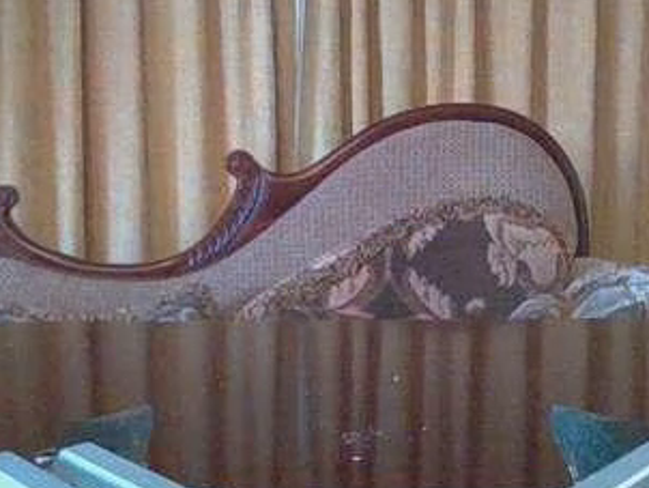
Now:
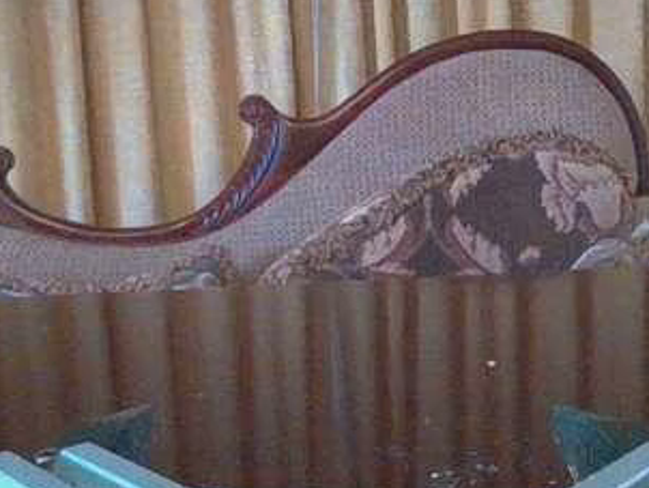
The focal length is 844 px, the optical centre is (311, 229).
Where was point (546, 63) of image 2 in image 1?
[501, 135]
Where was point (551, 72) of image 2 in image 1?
[505, 143]
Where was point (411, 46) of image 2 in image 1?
[384, 112]
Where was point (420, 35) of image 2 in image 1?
[392, 102]
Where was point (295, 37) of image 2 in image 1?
[279, 97]
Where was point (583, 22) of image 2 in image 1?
[540, 98]
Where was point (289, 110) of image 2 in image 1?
[270, 165]
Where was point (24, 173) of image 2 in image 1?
[25, 209]
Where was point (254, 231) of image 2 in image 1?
[233, 272]
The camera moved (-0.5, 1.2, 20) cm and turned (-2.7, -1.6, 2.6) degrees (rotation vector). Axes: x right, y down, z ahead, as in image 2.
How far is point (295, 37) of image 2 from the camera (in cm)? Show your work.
In image 1: (279, 97)
Lens distortion: small
Without the rotation = (279, 97) rotated by (2.7, 1.6, -2.6) degrees = (296, 57)
Disparity in y = 57 − 37 = 20 px
Pixels from centre = 57 − 229 = -172 px
Depth = (focal length × move down − pixels from centre × move ahead) / disparity = (844 × 1.2 − (-172) × 20) / 20 = (1012.8 − (-3440)) / 20 = 4452.8 / 20 = 222.6 cm
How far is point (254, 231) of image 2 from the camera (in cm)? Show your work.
In image 1: (233, 272)
Lens distortion: small
Without the rotation = (233, 272) rotated by (2.7, 1.6, -2.6) degrees = (258, 235)
Disparity in x = 258 − 254 = 4 px, too small to triangulate
Depth ≈ 175.5 cm
